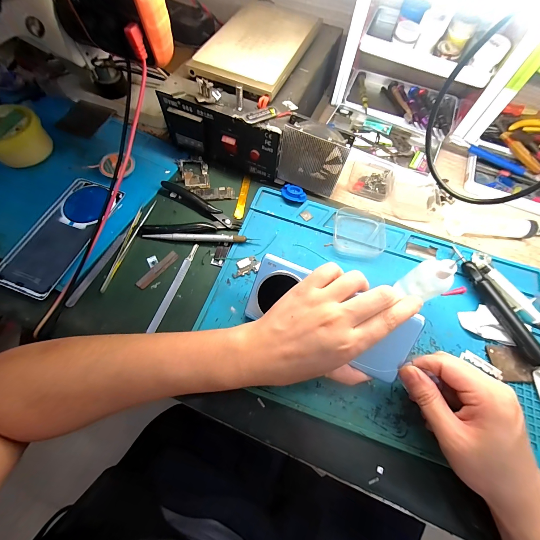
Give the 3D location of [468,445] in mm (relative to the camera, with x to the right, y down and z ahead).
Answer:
(151, 133, 199)

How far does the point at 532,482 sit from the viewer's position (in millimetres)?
189

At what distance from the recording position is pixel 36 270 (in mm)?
313

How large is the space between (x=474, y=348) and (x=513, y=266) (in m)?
0.132

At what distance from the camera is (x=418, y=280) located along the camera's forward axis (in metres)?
0.264

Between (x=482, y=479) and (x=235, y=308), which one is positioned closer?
(x=482, y=479)

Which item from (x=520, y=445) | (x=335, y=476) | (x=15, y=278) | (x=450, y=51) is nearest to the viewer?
(x=520, y=445)

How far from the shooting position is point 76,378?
203 millimetres

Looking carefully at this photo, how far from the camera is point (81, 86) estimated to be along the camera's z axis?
16.20 inches

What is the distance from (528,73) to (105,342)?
573 mm

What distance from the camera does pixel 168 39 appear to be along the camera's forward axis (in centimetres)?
24.5

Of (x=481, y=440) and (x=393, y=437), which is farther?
(x=393, y=437)

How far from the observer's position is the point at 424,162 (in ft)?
1.315

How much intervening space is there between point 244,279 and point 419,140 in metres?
0.373

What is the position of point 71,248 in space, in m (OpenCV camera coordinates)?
(-0.238, -0.026, 0.314)

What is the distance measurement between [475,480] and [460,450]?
0.023 m

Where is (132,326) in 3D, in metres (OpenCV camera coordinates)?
(-0.151, 0.062, 0.288)

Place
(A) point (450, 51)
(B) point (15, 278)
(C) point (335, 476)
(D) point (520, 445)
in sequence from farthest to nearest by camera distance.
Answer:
(A) point (450, 51) → (B) point (15, 278) → (C) point (335, 476) → (D) point (520, 445)

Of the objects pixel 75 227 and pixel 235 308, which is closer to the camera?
pixel 235 308

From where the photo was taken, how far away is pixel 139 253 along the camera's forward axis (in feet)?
1.066

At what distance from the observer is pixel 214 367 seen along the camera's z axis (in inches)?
8.67

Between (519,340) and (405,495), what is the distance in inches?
7.84

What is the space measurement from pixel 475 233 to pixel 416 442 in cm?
28.0
